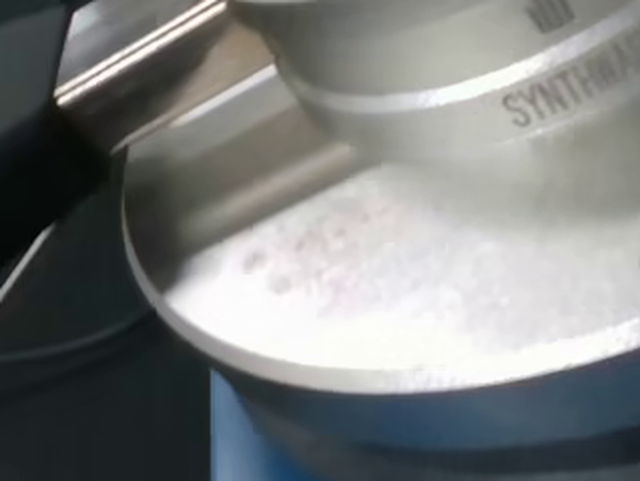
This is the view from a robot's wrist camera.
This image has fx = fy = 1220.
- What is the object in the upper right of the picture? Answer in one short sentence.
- It is a rounded, silver-grey metal piece with lettering marked on its side.
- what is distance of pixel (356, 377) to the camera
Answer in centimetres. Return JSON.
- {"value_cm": 13.3}
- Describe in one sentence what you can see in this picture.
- A blurry close-up shows a silvery round plate with a metal cylindrical piece on top, something blue underneath, and black and metallic parts at the left.
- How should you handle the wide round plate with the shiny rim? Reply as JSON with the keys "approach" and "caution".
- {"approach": "Keep it level and move slowly, avoiding scraping its surface.", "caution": "It may be hot, so check its temperature before touching it."}
